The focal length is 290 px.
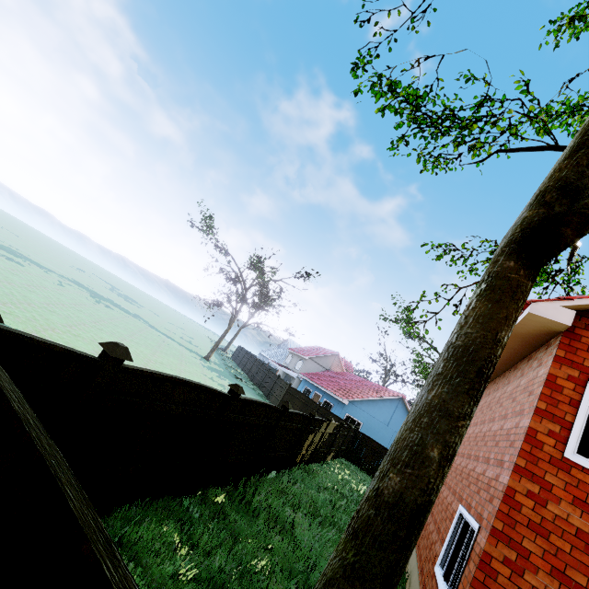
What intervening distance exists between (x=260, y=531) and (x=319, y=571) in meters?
1.44

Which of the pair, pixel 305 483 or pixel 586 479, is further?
pixel 305 483

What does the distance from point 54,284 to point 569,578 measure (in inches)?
1015

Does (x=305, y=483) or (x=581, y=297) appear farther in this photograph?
(x=305, y=483)

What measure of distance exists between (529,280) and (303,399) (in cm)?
2285

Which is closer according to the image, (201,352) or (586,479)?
(586,479)

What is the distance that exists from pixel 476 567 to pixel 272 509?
492cm

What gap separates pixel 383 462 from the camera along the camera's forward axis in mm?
3449

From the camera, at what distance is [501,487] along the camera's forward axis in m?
4.82

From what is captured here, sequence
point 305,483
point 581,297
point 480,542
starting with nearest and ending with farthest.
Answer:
point 480,542
point 581,297
point 305,483

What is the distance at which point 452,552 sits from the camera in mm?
5840

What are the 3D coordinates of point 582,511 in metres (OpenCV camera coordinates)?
(4.17, 3.14, 4.27)

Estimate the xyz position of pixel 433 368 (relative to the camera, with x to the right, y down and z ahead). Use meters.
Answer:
(1.69, 0.90, 3.58)

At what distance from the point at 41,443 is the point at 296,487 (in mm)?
10123

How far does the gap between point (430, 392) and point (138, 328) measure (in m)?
24.3

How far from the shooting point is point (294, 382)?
142ft

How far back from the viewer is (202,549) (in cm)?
501

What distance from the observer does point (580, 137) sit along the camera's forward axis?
367cm

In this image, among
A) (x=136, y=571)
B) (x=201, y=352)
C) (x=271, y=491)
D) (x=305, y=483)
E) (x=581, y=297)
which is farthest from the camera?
(x=201, y=352)

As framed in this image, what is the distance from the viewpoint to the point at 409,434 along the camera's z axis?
3.32 metres

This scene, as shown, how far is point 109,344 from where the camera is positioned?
355 centimetres

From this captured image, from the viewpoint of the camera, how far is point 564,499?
14.4 feet

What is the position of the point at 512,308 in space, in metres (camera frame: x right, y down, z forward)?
(2.50, 0.16, 3.39)
